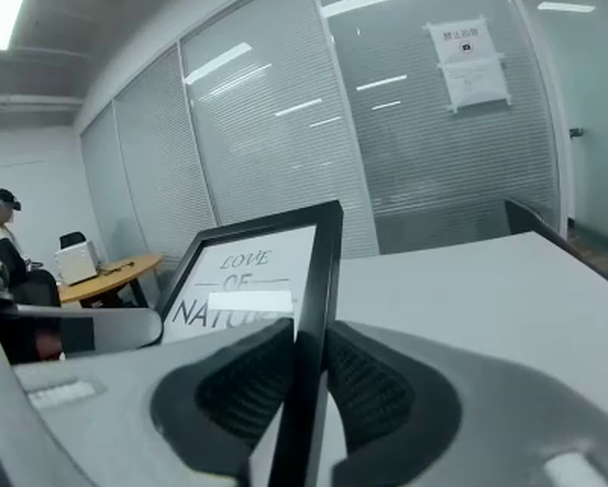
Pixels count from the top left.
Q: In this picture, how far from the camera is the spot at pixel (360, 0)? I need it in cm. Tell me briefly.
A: Looks like 78.5 cm.
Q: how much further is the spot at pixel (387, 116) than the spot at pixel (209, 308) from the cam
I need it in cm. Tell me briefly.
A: My estimate is 83.7 cm.
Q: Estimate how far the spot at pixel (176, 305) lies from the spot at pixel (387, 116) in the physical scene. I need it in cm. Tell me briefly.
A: Close to 118.6 cm.
